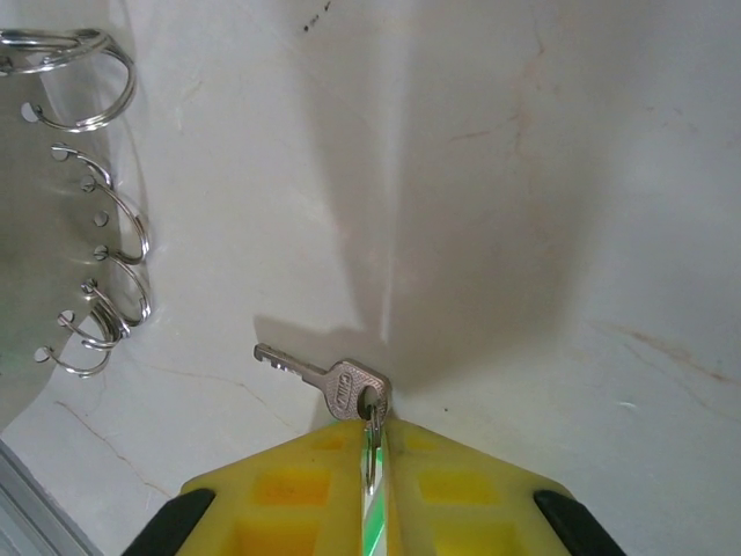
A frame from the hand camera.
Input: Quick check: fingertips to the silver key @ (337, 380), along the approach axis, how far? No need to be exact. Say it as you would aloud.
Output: one centimetre
